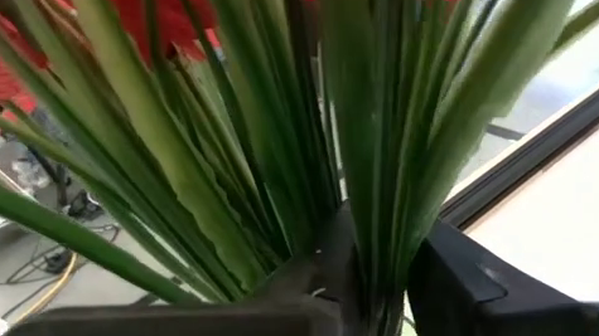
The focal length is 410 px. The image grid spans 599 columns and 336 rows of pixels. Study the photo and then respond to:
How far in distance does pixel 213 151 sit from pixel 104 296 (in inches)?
76.63

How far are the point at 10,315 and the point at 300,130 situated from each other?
229.2 cm

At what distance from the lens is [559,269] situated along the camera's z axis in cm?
26.6

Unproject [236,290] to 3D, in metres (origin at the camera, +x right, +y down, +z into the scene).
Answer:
(-0.016, 0.033, 0.113)

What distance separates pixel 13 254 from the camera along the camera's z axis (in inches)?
93.22

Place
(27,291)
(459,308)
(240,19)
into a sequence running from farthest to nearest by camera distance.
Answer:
1. (27,291)
2. (240,19)
3. (459,308)

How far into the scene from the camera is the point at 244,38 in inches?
3.35

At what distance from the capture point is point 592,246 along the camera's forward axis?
0.887 ft

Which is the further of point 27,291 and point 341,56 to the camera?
point 27,291

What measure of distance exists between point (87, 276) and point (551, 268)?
2082mm

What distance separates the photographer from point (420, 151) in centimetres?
7.5

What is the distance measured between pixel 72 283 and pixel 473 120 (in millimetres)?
2224

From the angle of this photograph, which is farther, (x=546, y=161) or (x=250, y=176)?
(x=546, y=161)

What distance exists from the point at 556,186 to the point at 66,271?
87.61 inches

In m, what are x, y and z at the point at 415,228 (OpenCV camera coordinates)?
(0.024, 0.012, 0.082)

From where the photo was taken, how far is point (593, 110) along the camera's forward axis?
1.227 ft

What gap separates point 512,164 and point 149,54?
0.340 metres

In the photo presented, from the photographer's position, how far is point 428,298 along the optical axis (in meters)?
0.079

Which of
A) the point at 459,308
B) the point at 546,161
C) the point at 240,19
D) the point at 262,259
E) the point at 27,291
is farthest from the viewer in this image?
the point at 27,291

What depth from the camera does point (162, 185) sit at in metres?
0.106

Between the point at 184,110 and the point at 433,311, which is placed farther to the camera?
the point at 184,110

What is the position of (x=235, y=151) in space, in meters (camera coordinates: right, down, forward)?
(-0.015, -0.004, 0.102)

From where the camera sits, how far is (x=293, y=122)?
90 mm
